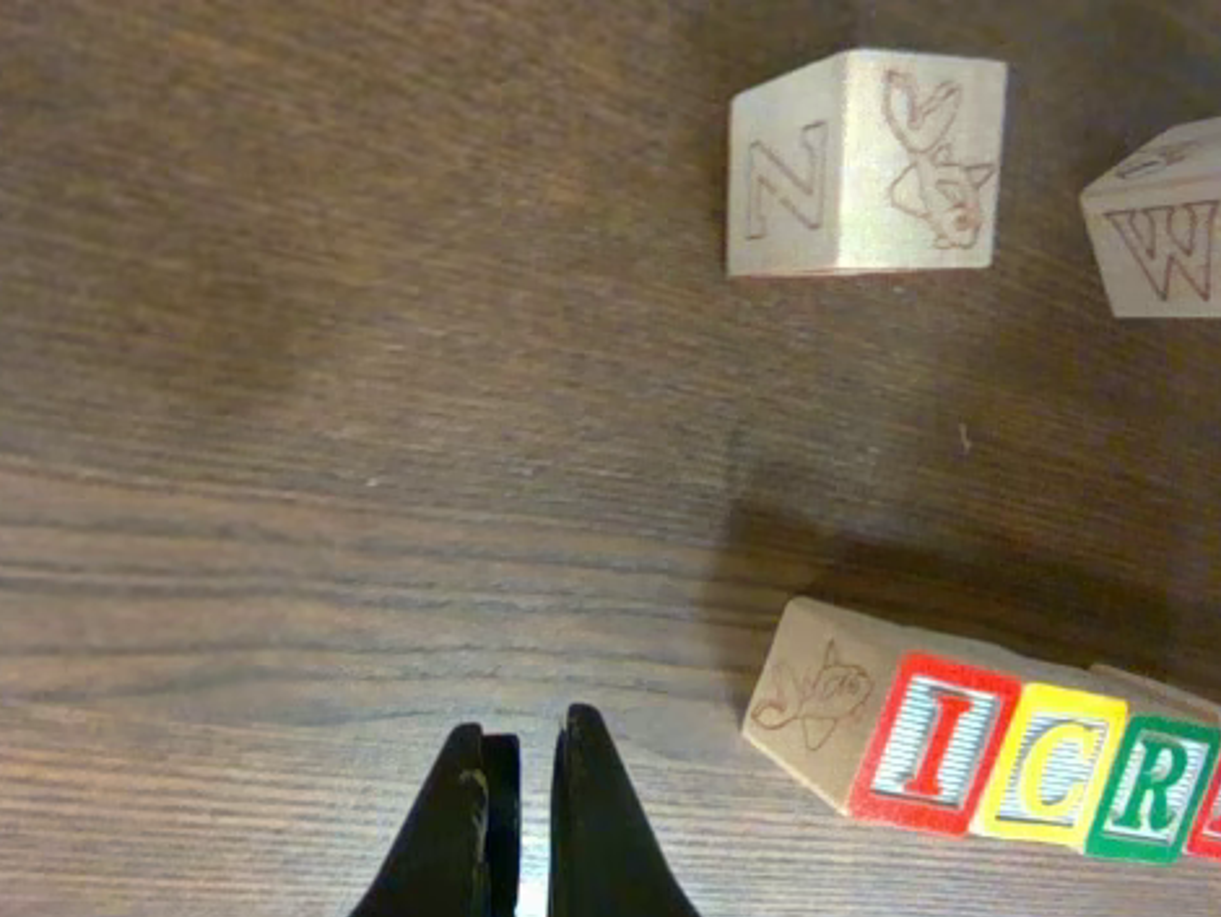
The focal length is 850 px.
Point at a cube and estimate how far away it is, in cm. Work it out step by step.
Position in the image: (868, 133)
Edges: (731, 163), (998, 163)
Apparent size = 998 - 731 = 267 px
Real size ~ 4.0 cm
Depth = focal length * real size / apparent size = 850 * 4.0 / 267 = 12.7 cm
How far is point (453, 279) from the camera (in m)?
0.134
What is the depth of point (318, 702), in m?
0.139
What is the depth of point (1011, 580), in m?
0.186
